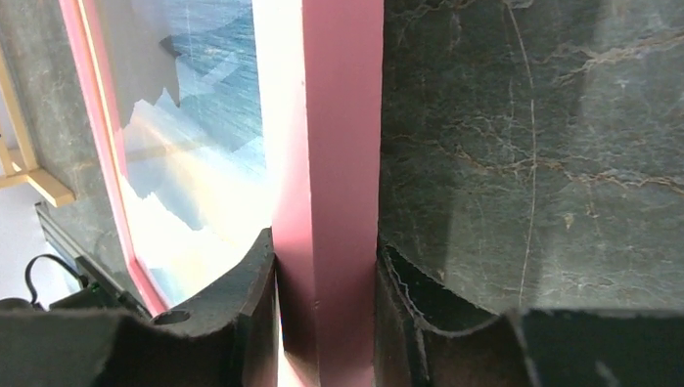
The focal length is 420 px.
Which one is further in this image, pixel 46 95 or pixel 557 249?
pixel 46 95

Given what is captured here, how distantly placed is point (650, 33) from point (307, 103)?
8.9cm

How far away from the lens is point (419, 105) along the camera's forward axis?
6.21 inches

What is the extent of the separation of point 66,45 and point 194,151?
0.795 feet

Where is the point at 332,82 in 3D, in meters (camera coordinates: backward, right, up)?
(-0.092, -0.002, 0.024)

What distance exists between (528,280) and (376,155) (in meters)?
0.09

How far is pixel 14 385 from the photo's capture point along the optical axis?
3.0 centimetres

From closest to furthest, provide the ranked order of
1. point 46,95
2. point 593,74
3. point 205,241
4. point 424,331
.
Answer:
point 424,331
point 593,74
point 205,241
point 46,95

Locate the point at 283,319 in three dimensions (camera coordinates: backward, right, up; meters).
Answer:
(-0.119, -0.017, -0.035)

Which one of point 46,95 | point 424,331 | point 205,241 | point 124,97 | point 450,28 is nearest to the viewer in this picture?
point 424,331

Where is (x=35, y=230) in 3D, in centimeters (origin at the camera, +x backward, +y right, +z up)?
(-75.4, -55.8, -6.7)

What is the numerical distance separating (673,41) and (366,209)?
0.09 meters

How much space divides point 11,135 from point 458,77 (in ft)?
2.19

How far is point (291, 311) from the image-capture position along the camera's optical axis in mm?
116

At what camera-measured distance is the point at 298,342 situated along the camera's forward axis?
0.12 meters

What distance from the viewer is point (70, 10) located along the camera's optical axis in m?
0.29

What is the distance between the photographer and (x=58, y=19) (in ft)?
1.24

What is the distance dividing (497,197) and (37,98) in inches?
22.80

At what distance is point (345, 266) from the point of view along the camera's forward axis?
10.8cm

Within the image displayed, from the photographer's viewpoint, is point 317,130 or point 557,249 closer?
point 317,130

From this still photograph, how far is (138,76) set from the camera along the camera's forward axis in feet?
0.93

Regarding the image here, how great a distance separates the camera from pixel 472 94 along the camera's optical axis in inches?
5.64

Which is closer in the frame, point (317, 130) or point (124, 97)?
point (317, 130)
